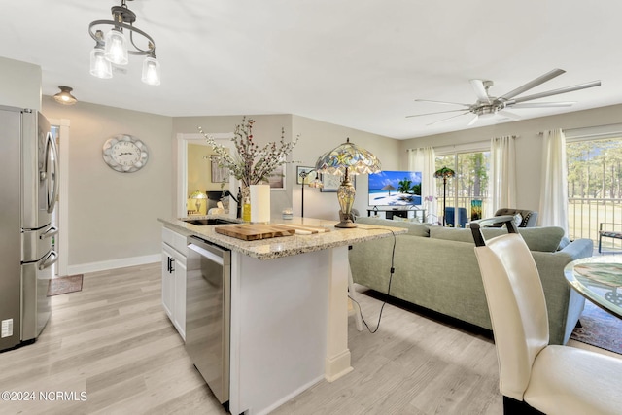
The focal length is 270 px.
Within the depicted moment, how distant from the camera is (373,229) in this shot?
1.82 m

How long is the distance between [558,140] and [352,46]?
4.35 meters

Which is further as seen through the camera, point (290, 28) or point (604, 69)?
point (604, 69)

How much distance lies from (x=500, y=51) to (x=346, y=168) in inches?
79.2

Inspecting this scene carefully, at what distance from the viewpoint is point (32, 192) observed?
6.70 feet

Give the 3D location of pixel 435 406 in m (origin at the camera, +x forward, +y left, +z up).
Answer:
(1.45, -0.67, -1.07)

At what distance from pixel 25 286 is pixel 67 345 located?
1.79ft

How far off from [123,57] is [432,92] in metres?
3.40

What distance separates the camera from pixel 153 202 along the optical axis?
4.34 meters

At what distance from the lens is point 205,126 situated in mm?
4492

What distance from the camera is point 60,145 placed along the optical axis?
11.7 feet

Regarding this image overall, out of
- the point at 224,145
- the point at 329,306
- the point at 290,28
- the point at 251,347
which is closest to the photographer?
the point at 251,347

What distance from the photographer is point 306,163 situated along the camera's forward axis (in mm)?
4715

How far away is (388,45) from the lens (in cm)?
240

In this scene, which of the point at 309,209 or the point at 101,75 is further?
the point at 309,209

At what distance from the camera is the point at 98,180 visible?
388cm

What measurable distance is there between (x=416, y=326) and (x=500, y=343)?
1560mm

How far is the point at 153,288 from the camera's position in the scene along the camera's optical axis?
3.18 m

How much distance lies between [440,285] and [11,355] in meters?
3.24

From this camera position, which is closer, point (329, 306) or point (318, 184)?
point (329, 306)

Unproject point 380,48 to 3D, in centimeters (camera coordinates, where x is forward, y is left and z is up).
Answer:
(245, -63, 144)

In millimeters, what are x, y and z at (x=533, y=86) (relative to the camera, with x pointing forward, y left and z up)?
(2492, -2048, 1120)

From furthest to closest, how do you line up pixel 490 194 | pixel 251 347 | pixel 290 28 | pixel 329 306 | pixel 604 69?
pixel 490 194, pixel 604 69, pixel 290 28, pixel 329 306, pixel 251 347
